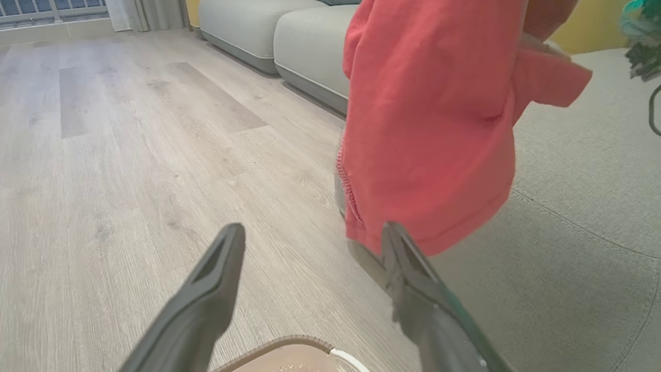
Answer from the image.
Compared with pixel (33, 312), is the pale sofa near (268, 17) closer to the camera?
no
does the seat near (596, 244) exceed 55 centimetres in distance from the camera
no
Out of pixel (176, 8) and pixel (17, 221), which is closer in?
pixel (17, 221)
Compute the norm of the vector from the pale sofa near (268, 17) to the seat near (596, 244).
~180.3 centimetres
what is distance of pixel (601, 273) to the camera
~35.4 centimetres
